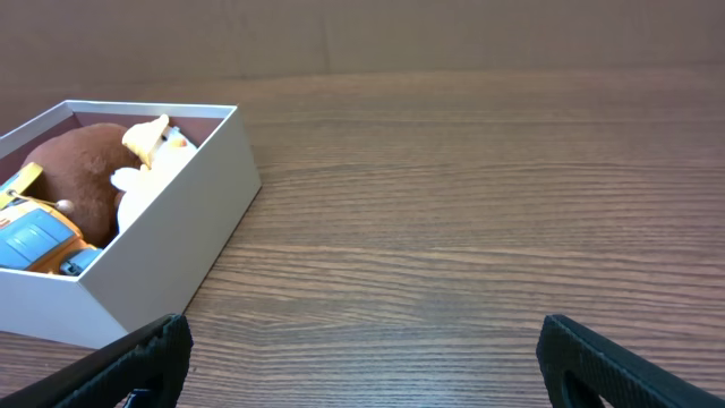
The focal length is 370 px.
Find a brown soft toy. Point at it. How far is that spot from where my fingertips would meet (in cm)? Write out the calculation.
Where the fingertips would meet: at (358, 337), depth ≈ 9.5 cm
Brown soft toy: at (79, 158), depth ≈ 30.5 cm
Ahead = object depth - fingertip depth = 30.5 - 9.5 = 21.0 cm
Right of the fingertips ≈ -23.4 cm
Down from the fingertips ≈ -7.2 cm
Straight-line distance = √(ahead² + right² + down²) = √(21.0² + (-23.4)² + (-7.2)²) = 32.3 cm
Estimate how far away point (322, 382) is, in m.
0.234
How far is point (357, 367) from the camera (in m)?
0.239
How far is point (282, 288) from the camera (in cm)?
29.0
